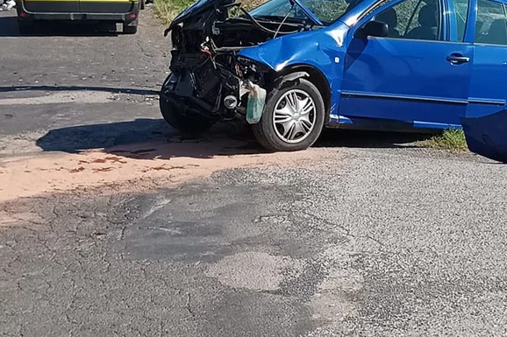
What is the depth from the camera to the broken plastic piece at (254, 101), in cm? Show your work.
Opposite edges: (257, 84), (254, 124)
Actual span parallel to the image plane ≈ 31.4 cm
Apparent span = √((257 − 254)² + (124 − 84)²) = 40 px
Focal length ≈ 1030 px
Distance = focal length × actual span / apparent span = 1030 × 31.4 / 40 = 808.5 cm
